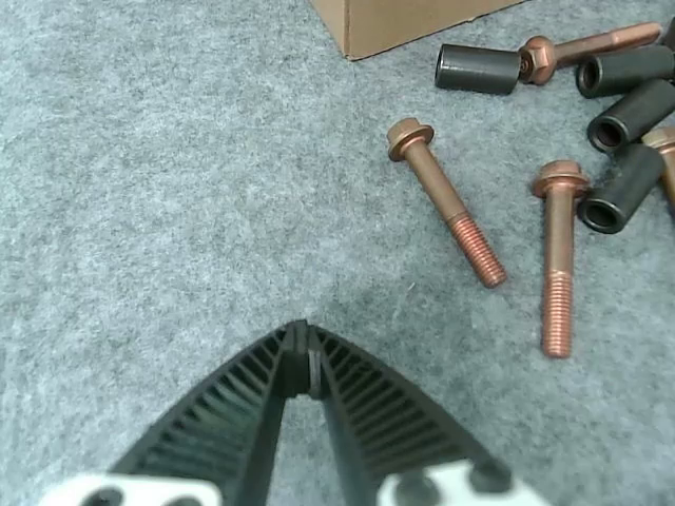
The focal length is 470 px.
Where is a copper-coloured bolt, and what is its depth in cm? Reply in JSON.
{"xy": [561, 181], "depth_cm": 18.2}
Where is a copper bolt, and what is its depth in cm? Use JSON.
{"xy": [408, 136], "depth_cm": 19.2}
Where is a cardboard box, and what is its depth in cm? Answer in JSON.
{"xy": [366, 26], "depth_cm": 20.9}
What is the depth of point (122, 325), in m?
0.176
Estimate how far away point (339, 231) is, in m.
0.191
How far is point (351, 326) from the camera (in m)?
0.175
